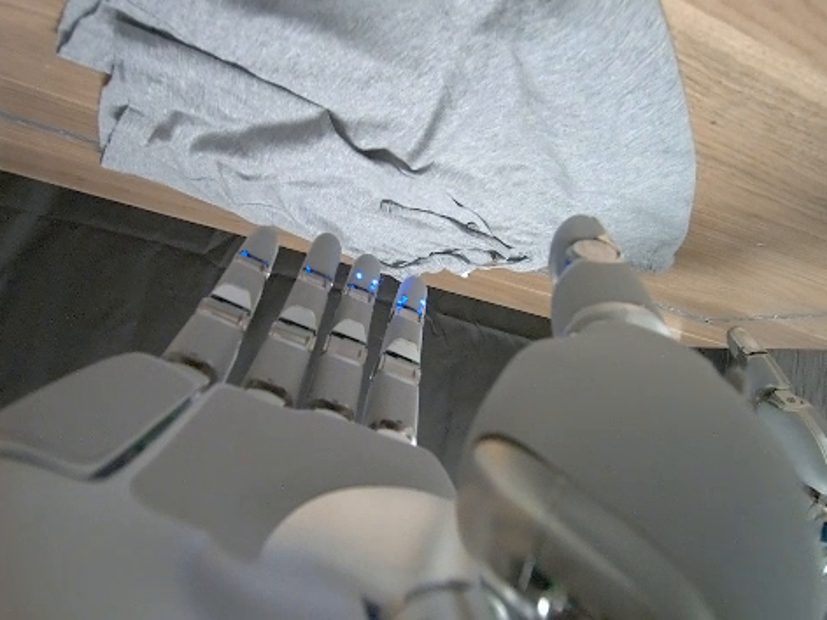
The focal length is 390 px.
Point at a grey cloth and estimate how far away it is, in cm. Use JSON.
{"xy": [417, 121], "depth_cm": 27.6}
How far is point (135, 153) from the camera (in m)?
0.406
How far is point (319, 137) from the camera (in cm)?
29.7
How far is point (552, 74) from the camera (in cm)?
20.4
